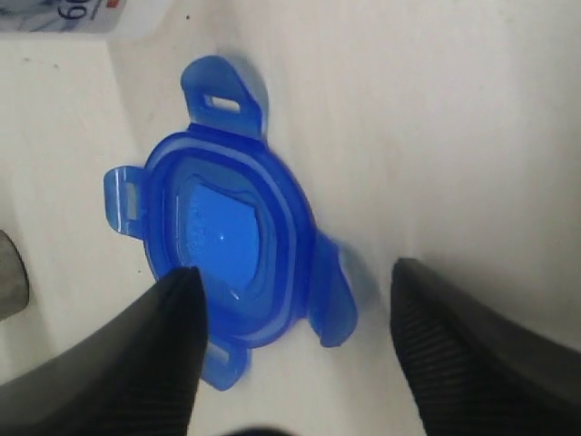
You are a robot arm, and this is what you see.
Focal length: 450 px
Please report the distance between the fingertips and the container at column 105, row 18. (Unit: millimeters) 113
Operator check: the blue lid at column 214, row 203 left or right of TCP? left
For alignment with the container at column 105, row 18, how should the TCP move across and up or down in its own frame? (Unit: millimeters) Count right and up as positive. [-62, 75]
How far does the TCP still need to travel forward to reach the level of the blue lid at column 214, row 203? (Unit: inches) 2.2
